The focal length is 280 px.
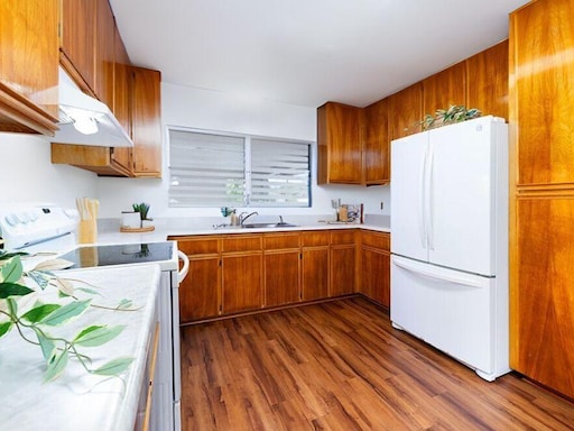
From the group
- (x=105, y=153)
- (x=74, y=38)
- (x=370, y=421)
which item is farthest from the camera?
(x=105, y=153)

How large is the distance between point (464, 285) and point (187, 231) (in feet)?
7.28

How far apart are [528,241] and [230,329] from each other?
7.40ft

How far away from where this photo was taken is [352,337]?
7.54ft

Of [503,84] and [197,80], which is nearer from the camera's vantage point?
[503,84]

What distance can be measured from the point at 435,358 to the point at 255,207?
227 cm

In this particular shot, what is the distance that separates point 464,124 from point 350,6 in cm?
104

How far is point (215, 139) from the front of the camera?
3.22 meters

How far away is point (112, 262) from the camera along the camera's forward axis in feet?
3.88

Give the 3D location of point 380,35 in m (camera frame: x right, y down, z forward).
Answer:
(0.68, -1.31, 2.06)

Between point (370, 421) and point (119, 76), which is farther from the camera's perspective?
point (119, 76)

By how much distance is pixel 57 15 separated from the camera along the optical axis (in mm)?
881

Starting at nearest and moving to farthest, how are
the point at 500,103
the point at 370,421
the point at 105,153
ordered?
the point at 370,421 → the point at 105,153 → the point at 500,103

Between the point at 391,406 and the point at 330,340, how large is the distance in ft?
2.47

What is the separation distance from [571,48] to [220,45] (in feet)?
7.22

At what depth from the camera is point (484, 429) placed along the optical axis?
1.37 m

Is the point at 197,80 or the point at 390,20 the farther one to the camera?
the point at 197,80

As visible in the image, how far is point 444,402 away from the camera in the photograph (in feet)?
5.12

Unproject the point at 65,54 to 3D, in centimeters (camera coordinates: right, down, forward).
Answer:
(-79, -57, 102)

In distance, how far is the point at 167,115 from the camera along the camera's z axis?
9.59 feet

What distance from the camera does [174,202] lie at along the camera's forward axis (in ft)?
9.97

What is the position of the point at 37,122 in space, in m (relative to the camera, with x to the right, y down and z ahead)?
(-0.63, -0.23, 0.72)

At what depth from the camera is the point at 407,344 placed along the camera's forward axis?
2.20 metres
